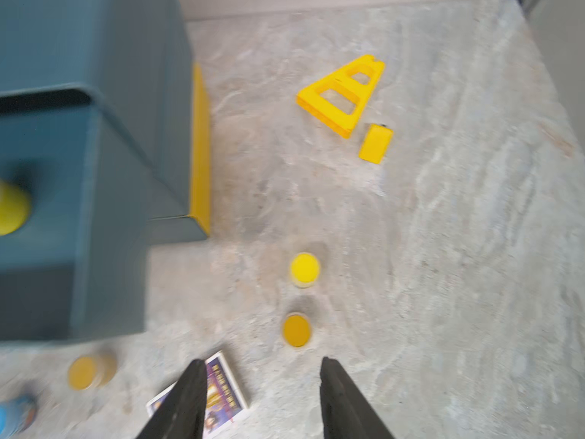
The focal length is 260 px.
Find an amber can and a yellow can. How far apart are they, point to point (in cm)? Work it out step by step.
Amber can: pixel (297, 330), depth ≈ 26.9 cm
Yellow can: pixel (305, 269), depth ≈ 29.0 cm
Gap in the image plane ≈ 5.7 cm
Depth gap = 29.0 − 26.9 = 2.1 cm
Straight-line distance = √(gap in the image plane² + depth gap²) = √(5.7² + 2.1²) = 6.1 cm
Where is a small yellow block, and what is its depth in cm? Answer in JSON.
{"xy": [376, 144], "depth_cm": 34.1}
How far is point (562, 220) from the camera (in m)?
0.307
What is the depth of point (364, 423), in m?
0.062
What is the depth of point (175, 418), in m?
0.064
